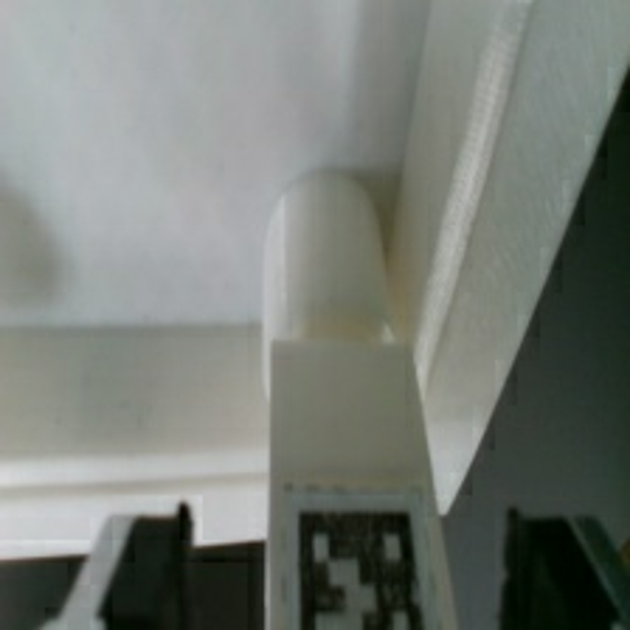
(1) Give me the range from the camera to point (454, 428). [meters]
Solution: It's roughly 0.126 m from the lens.
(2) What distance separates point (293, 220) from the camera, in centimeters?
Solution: The camera is 11.3 cm from point (293, 220).
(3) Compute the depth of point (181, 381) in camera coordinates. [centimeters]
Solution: 12.9 cm from the camera.
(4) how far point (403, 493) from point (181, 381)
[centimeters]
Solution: Close to 7.8 cm.
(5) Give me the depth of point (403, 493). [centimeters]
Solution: That's 7.2 cm.
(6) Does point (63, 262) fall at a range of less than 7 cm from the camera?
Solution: No
